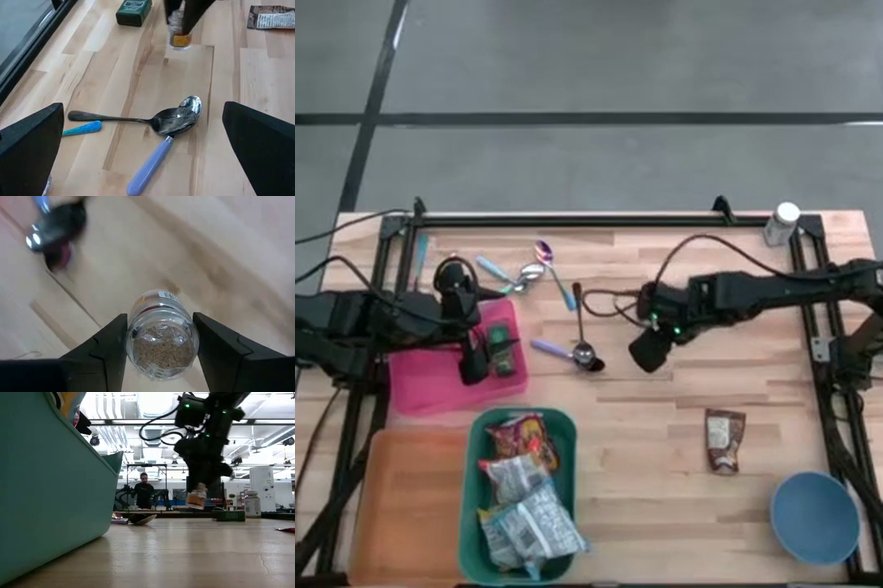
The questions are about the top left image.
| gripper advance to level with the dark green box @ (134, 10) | 41.9 cm |
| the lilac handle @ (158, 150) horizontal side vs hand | Right |
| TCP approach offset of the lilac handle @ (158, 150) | 16.2 cm |
